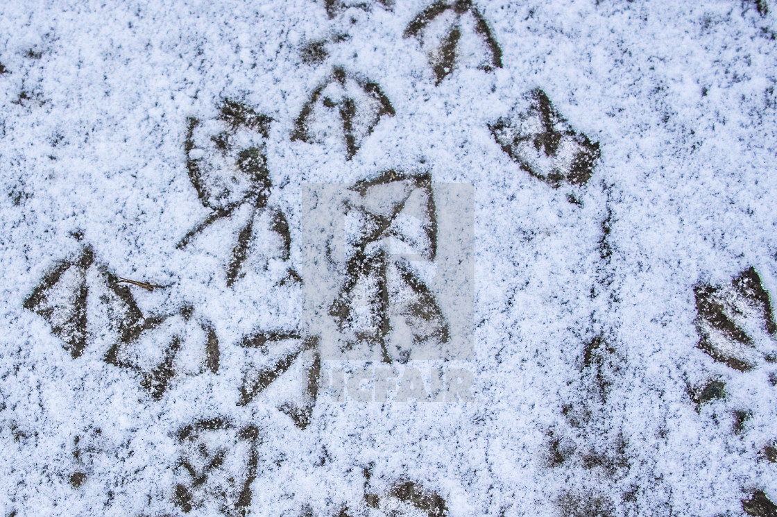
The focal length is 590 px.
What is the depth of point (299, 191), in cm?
44.9
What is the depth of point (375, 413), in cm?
44.8
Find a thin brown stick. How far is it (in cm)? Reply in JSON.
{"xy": [141, 284], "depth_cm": 44.5}
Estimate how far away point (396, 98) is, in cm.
45.4
